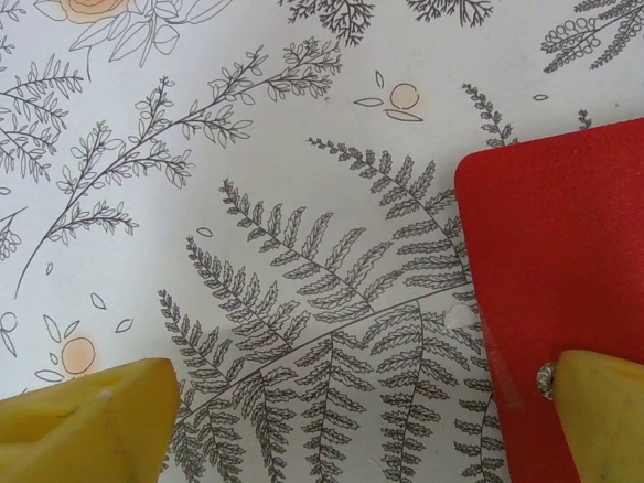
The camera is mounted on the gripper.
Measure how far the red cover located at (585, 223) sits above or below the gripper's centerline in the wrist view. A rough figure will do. It's 1 inch up.
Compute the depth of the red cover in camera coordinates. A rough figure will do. I'd say 4 inches.
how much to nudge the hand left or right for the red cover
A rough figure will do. 2 inches right, approximately.
